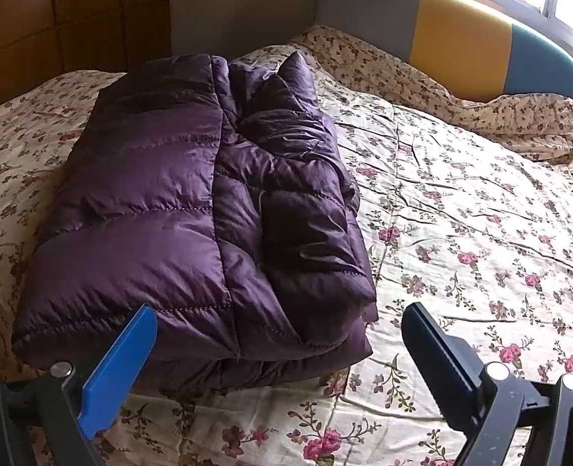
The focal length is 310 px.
(1) Is the spot at 475,1 further away from the camera than the floral bedspread at pixel 477,213?
Solution: yes
(2) Quick one: how much further out is the spot at 467,78 than the spot at 343,112? Give it in centimeters. Leave out the unit.
Solution: 36.1
(3) how far away is the spot at 413,127 from the camera in this shot
Give it in centimeters. Leave out the unit.
Solution: 51.6
(4) Estimate, in the real 3D scene, the distance from the spot at 413,127 to the floral bedspread at pixel 477,213. Give it in centimeters. Leave out the unit.
Solution: 23.1
(5) Between the spot at 465,92 and the spot at 475,1, how far is it? Give it in centimeters. Leave out the unit.
Solution: 51.9
(6) The spot at 264,281 to the spot at 175,414, how far? Give it in centimeters. Leave out the unit.
Solution: 11.0
